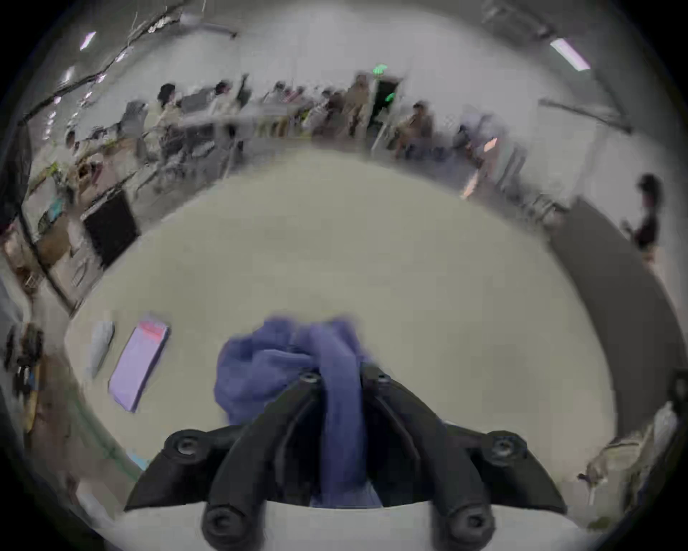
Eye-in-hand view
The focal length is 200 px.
(1) I'd like to know which is nearer the camera: pixel <476, 314> or pixel <311, 133>.
Solution: Pixel <476, 314>
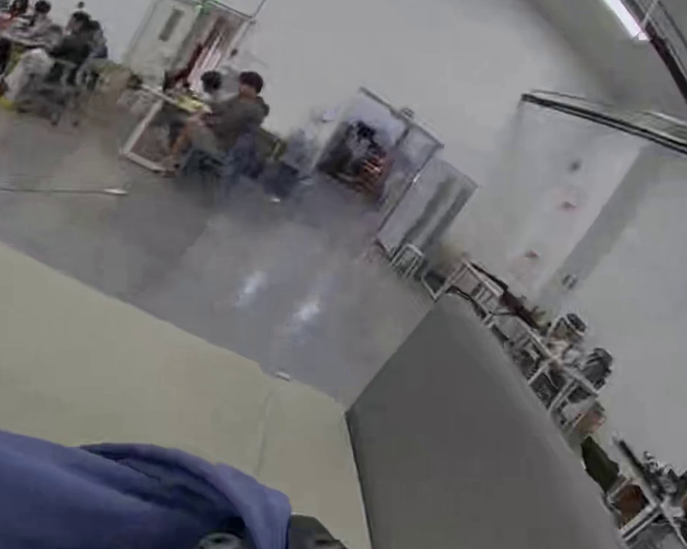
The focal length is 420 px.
(2) I'd like to know which is nearer the camera: pixel <380, 298> or pixel <297, 186>.
Solution: Pixel <380, 298>
